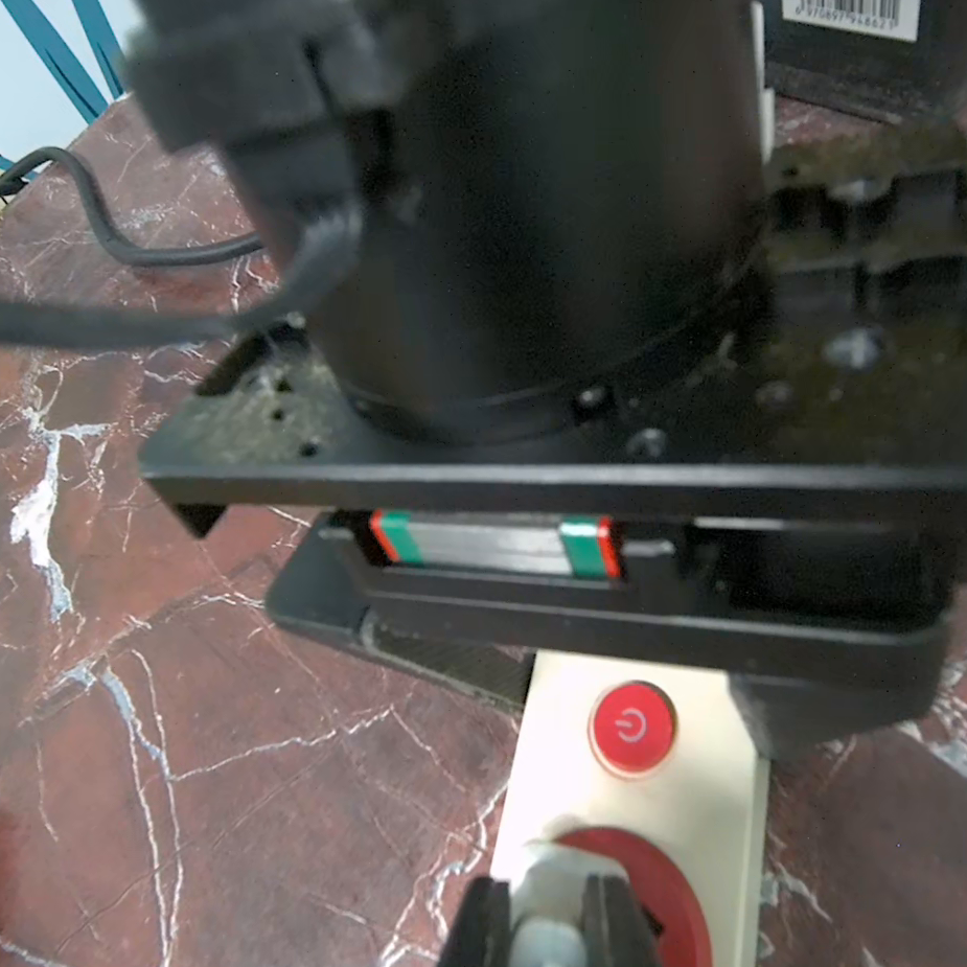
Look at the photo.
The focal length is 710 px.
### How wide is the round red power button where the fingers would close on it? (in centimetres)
approx. 1.7 cm

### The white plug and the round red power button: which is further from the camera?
the round red power button

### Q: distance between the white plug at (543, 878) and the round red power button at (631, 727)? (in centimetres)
approx. 3.9 cm

